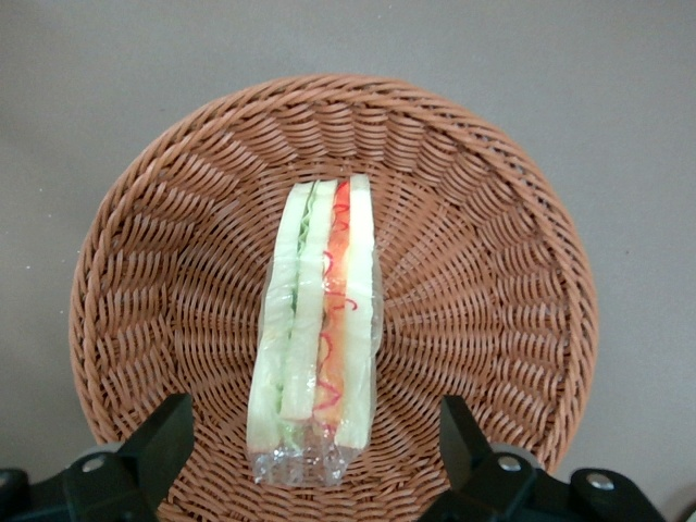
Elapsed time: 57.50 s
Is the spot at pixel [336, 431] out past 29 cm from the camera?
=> no
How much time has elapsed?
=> The elapsed time is 57.50 s.
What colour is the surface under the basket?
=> Grey
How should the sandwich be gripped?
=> Grip it gently across its sides so the soft bread and filling aren't squashed.
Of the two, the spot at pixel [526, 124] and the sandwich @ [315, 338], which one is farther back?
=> the spot at pixel [526, 124]
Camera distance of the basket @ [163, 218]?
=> ~24.5 cm
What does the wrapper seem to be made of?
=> Clear plastic
